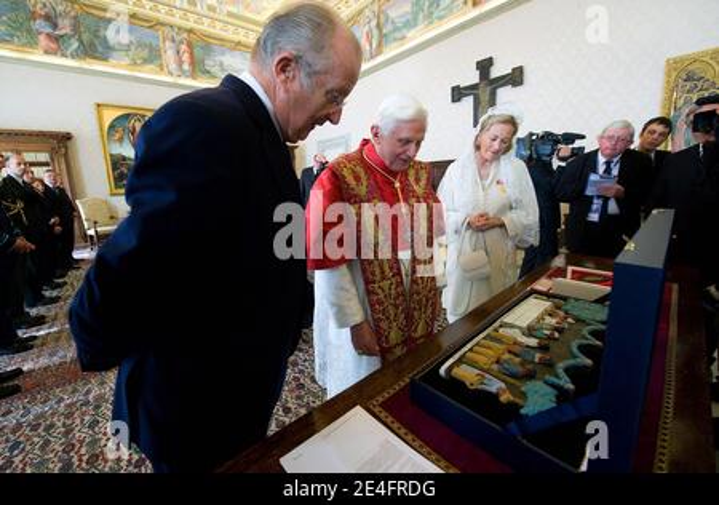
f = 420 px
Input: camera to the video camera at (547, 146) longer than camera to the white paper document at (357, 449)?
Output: yes
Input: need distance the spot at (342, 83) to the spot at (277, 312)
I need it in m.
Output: 0.540 m
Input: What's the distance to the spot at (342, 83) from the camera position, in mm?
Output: 945 mm
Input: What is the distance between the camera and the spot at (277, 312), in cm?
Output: 93.8 cm
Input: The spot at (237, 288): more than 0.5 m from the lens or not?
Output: yes
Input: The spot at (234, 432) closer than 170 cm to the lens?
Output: yes
